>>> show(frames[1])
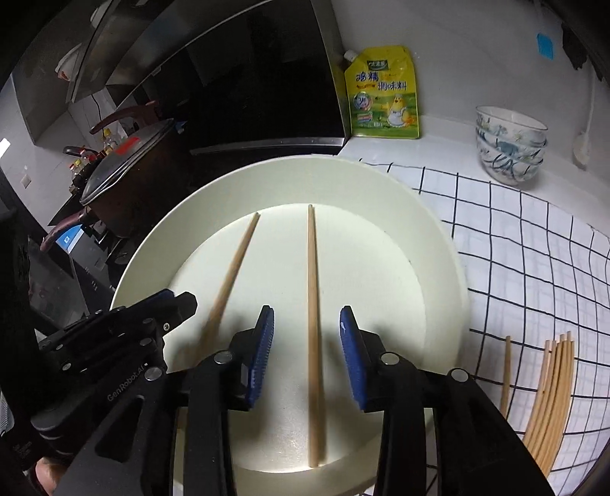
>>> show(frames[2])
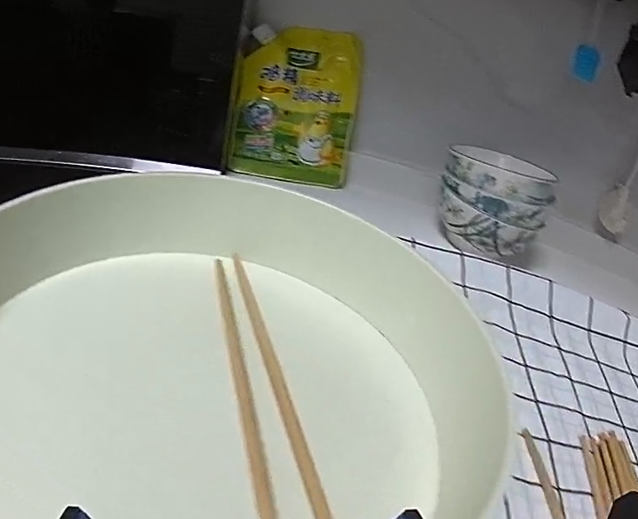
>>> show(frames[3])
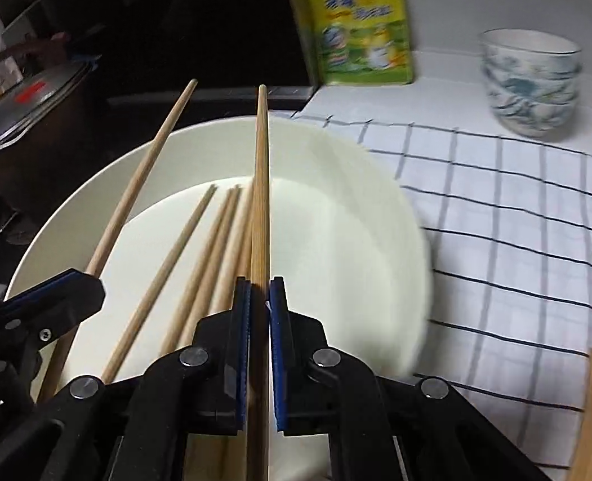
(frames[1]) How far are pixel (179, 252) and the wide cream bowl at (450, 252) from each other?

~26.8 cm

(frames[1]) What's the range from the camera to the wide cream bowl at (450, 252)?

~12.1 cm

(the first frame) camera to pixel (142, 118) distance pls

~24.2 cm

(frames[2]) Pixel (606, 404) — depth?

~37.4 cm

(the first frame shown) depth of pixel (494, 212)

~21.0 cm

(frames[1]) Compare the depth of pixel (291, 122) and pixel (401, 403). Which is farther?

Pixel (291, 122)

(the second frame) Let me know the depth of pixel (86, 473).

~19.1 cm

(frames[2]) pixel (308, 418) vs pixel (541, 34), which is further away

Pixel (541, 34)

